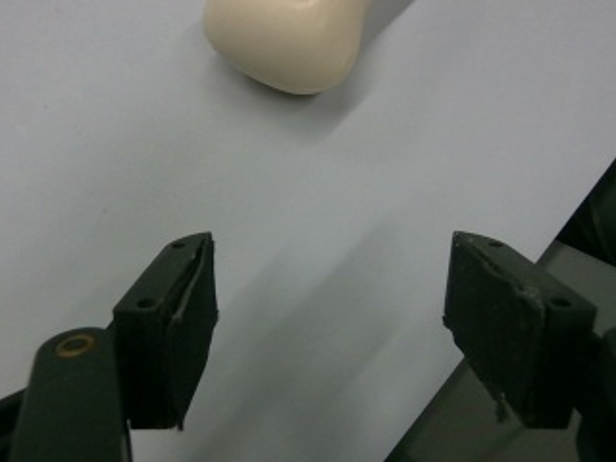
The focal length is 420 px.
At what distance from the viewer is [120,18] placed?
15.8cm

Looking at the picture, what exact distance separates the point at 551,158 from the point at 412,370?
86mm

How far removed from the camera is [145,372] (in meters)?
0.067

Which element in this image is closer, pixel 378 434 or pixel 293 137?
pixel 378 434

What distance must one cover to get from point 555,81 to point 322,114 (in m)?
0.085

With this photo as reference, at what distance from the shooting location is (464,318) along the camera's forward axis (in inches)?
3.52

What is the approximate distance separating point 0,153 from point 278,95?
0.099 m

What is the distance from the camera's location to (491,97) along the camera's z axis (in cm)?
15.0

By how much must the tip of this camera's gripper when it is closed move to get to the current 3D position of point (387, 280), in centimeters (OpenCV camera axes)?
(1.8, 0.8, 1.6)

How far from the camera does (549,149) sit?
0.471ft

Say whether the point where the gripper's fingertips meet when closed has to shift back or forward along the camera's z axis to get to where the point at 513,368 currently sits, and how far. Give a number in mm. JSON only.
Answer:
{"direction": "back", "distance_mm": 40}

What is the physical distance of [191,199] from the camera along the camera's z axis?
0.137m

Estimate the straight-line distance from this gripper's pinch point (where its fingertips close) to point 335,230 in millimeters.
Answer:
22

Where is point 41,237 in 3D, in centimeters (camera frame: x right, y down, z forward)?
(-8.7, 0.2, 13.3)

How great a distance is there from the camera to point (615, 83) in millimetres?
151

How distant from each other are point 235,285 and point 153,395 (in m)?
0.062

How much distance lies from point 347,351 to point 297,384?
1.7cm

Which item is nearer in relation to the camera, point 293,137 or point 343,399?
point 343,399

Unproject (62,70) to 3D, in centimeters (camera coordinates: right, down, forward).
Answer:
(-9.1, -5.9, 15.1)

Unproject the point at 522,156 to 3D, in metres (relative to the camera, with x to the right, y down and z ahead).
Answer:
(0.073, -0.025, 0.143)

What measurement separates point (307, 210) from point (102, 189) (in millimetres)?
69

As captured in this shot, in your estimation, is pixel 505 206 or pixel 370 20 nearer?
pixel 505 206

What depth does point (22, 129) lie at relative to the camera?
144 mm

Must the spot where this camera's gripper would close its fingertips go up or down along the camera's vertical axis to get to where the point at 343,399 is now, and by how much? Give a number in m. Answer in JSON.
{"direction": "down", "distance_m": 0.041}

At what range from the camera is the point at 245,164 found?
0.141 meters
